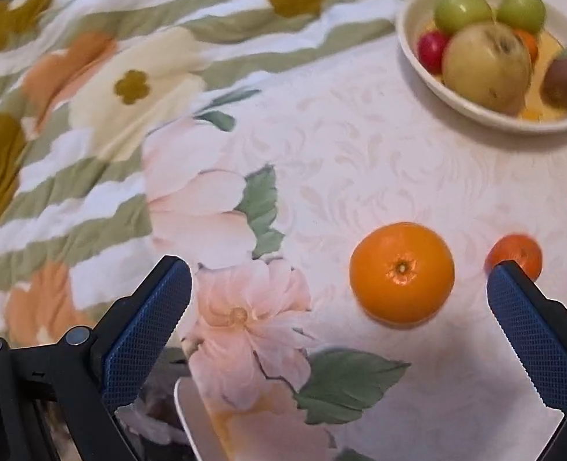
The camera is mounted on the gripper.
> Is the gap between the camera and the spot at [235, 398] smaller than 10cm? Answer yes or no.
no
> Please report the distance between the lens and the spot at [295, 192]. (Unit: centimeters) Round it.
25
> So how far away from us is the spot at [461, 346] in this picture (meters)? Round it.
0.20
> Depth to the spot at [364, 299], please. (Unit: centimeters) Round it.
19
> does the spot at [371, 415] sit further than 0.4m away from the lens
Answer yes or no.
no
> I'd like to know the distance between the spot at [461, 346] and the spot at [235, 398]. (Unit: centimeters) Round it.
14
